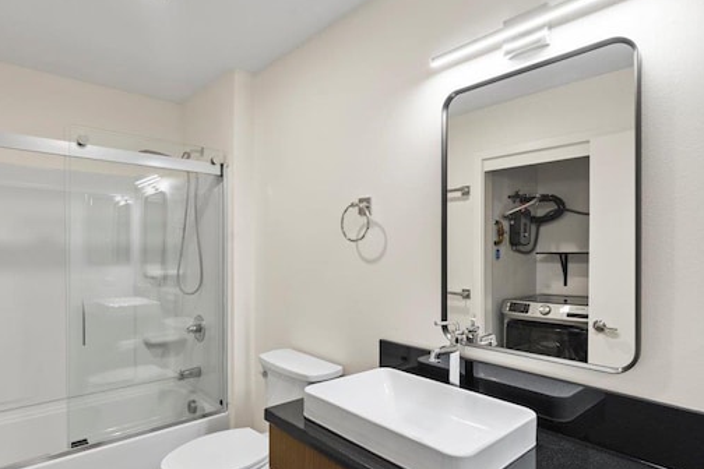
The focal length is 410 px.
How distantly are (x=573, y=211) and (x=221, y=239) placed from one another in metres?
1.96

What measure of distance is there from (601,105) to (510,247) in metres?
0.47

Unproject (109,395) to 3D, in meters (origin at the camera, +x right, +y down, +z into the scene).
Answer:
(-1.31, 0.87, 2.11)

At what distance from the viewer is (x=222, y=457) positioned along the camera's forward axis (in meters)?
1.67

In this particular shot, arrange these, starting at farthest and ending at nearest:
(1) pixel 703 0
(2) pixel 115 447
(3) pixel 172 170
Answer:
(3) pixel 172 170, (2) pixel 115 447, (1) pixel 703 0

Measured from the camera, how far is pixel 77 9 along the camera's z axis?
6.27 ft

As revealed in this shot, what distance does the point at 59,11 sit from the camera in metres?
1.93

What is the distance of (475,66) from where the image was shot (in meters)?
1.50

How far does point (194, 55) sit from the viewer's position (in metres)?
2.38

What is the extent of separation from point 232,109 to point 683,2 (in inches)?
84.8

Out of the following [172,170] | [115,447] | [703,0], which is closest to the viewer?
[703,0]

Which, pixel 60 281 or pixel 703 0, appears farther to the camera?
pixel 60 281

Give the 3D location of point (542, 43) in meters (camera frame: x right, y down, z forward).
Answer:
(0.57, -0.57, 1.32)

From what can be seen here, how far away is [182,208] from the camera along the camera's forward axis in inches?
95.9

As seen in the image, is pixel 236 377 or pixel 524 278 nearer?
pixel 524 278

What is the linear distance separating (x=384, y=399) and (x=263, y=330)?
127 cm

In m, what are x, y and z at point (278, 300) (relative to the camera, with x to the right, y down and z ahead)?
(-0.43, 0.39, 2.38)

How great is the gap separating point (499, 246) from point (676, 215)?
47 cm

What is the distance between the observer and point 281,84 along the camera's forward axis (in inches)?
94.7

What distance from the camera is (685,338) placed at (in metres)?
1.05

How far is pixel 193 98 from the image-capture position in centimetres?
303

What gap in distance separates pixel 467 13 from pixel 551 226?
0.81 metres

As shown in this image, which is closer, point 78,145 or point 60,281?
point 78,145
